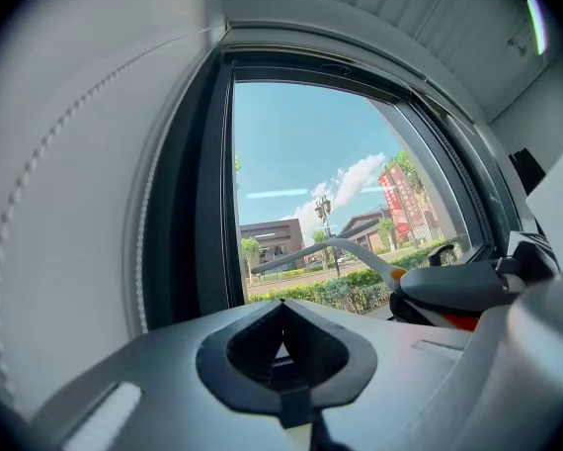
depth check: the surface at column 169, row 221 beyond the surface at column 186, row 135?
No.

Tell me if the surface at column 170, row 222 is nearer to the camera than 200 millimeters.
Yes.

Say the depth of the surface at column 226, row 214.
Approx. 168 millimeters.

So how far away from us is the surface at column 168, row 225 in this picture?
Approx. 120 millimeters.

